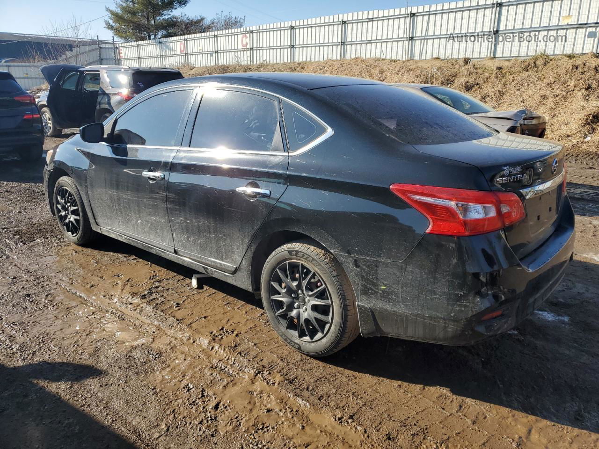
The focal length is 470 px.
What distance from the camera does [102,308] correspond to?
3697mm

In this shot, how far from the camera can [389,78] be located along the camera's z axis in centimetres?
1894

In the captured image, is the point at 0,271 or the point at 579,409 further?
the point at 0,271

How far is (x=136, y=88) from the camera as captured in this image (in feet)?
34.3

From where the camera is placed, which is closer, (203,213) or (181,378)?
(181,378)

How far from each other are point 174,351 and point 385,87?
2.42 m

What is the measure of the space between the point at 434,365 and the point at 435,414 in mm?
477

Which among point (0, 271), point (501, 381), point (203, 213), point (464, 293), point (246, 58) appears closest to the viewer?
point (464, 293)

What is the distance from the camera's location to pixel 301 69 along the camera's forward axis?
23.3 meters

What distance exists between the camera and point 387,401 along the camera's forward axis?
8.66 ft

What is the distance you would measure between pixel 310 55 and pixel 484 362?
23.2m

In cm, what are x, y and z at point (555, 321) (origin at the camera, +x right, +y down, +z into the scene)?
(188, 71, 347)

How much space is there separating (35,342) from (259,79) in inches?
93.5

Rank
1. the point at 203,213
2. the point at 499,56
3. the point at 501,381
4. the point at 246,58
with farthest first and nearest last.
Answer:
1. the point at 246,58
2. the point at 499,56
3. the point at 203,213
4. the point at 501,381

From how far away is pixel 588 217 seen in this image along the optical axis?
6117 millimetres

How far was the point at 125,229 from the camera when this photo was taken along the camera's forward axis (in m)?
4.24

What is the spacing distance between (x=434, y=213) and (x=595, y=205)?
560cm

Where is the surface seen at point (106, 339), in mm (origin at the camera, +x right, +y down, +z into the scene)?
(-1317, 789, 3244)

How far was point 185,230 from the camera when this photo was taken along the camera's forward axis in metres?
3.63

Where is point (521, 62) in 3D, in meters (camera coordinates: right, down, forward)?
(7.51, -5.47, 16.03)

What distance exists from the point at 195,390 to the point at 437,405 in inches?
53.5

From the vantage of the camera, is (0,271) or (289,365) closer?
(289,365)

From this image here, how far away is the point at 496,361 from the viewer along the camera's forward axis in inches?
118
